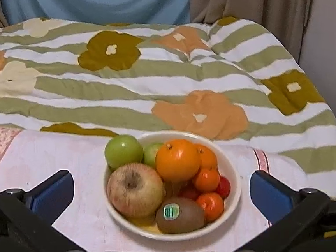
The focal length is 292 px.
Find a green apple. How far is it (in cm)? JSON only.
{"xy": [123, 151], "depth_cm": 39.9}
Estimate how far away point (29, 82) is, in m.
0.964
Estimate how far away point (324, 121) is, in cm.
74.2
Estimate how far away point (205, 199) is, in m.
0.368
